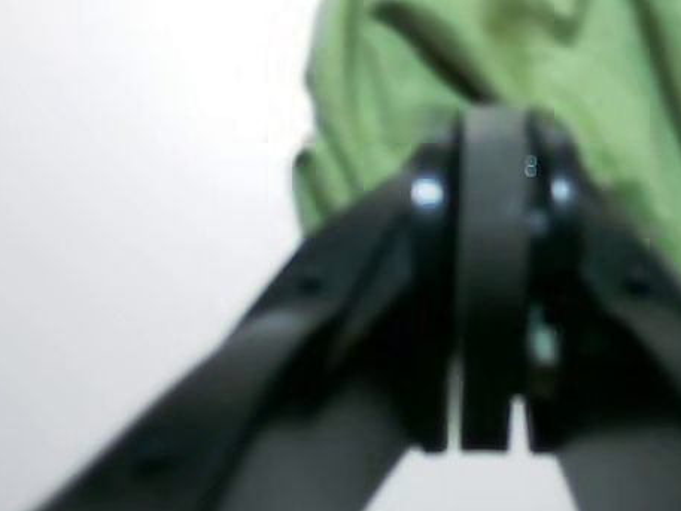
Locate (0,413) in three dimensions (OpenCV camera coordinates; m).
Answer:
(-0.096, 0.045, 0.255)

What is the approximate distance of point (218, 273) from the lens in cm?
24.7

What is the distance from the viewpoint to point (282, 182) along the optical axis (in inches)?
9.76

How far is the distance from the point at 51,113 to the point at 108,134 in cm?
2.0

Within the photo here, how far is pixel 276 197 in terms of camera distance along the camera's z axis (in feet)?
0.812

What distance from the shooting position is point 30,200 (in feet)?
0.868

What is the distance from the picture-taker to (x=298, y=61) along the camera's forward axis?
253mm

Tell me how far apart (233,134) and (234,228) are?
0.029 m

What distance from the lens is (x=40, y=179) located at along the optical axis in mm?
265

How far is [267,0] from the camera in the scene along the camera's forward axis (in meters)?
0.258

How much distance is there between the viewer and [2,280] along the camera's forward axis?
262 mm

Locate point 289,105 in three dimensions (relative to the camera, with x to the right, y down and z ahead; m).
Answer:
(-0.014, -0.046, 0.251)

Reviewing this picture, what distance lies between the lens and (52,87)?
26.9 cm

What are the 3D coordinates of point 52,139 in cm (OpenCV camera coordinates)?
(-8.7, -3.6, 26.6)

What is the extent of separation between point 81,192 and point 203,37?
0.060 m
